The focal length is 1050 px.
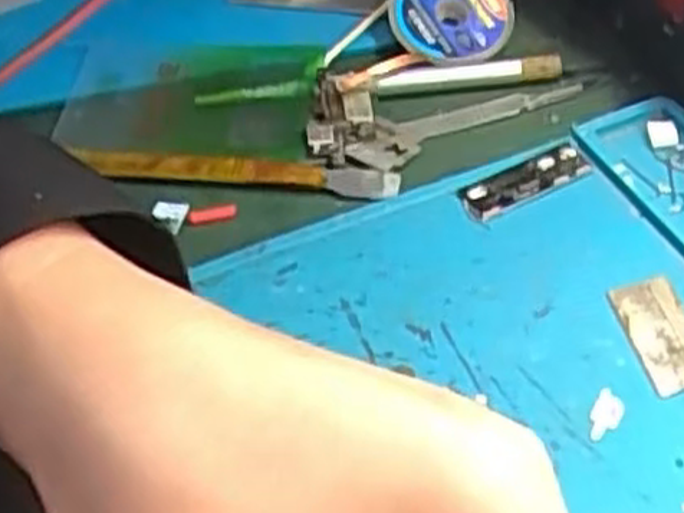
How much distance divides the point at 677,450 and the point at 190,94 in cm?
20.6

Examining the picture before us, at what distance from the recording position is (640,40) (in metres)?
0.356

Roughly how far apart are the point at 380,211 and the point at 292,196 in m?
0.032

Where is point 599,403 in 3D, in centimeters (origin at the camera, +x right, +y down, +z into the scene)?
(6.7, 3.8, 27.2)

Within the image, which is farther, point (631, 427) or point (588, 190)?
point (588, 190)

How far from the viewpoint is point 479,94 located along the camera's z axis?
36.3 centimetres

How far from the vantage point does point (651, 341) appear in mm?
286

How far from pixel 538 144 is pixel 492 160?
0.017 m

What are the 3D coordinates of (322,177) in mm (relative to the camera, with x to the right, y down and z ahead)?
(-6, -25, 341)

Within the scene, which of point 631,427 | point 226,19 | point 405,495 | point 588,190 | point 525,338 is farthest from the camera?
point 226,19

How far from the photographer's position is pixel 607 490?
256 millimetres

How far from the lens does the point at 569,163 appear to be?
13.20 inches

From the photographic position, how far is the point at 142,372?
18.5cm

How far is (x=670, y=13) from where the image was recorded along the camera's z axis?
0.329 meters

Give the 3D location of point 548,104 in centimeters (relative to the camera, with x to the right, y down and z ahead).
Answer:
(7.2, -5.3, 36.2)

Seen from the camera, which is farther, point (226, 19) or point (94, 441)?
point (226, 19)

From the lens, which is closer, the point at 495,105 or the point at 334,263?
the point at 334,263

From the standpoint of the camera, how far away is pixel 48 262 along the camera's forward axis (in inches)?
8.05

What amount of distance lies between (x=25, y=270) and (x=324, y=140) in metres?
0.162

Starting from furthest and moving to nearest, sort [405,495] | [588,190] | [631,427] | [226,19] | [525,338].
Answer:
[226,19]
[588,190]
[525,338]
[631,427]
[405,495]

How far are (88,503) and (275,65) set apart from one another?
0.735 feet

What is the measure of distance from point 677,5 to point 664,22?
1.3 centimetres

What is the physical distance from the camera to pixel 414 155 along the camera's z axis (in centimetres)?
34.9
